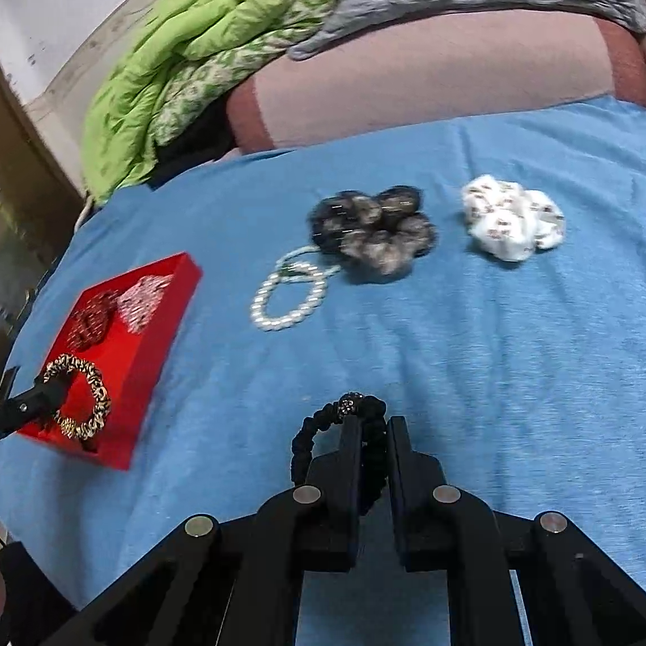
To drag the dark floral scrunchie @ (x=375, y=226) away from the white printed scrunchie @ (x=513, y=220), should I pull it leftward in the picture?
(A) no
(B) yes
B
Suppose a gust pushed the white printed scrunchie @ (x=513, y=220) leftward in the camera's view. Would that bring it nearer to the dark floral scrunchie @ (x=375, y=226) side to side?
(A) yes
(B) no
A
